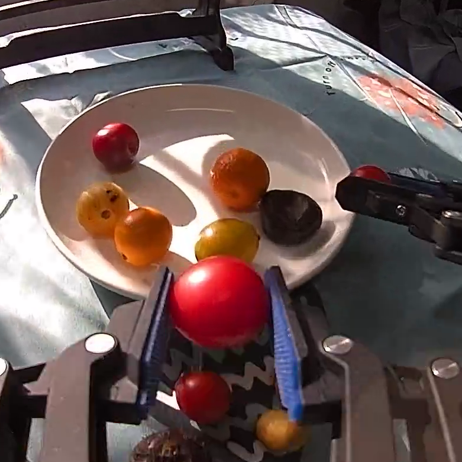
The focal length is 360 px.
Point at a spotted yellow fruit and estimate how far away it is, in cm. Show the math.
Pixel: (102, 207)
Endpoints: (86, 231), (116, 184)
Span in the image = √((116 − 86)² + (231 − 184)²) = 56 px
True span ≈ 4.0 cm
Depth = focal length × true span ÷ span in the image = 360 × 4.0 ÷ 56 = 25.7 cm
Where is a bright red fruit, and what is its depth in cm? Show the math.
Pixel: (219, 302)
Endpoints: (171, 302), (269, 302)
Span in the image = 269 − 171 = 98 px
True span ≈ 3.0 cm
Depth = focal length × true span ÷ span in the image = 360 × 3.0 ÷ 98 = 11.0 cm
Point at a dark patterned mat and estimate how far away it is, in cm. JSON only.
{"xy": [247, 375], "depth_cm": 20.0}
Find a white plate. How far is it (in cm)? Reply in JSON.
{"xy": [312, 139], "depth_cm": 33.7}
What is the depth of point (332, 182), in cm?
30.1
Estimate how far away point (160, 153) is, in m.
0.34
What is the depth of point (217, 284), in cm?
10.3
